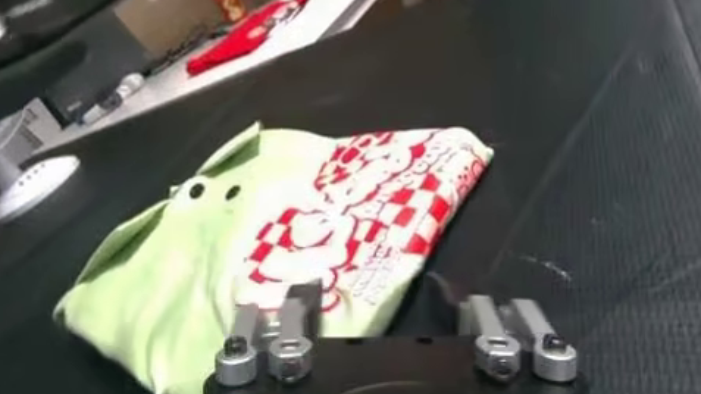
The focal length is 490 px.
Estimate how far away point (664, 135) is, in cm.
24.0
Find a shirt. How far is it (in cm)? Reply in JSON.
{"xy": [191, 266], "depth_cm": 30.8}
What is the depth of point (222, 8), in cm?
146.5
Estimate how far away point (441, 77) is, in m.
0.42
